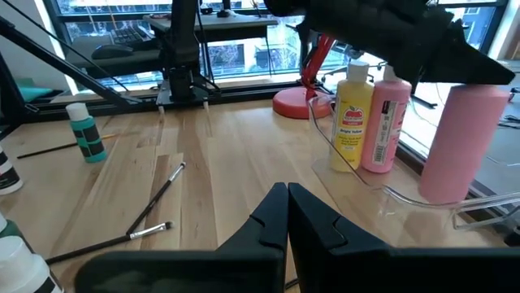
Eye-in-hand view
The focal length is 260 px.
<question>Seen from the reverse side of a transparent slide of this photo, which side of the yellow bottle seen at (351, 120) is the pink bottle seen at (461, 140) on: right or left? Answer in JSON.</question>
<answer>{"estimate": "left"}</answer>
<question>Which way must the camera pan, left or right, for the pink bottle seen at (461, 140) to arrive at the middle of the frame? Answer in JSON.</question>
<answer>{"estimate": "right"}</answer>
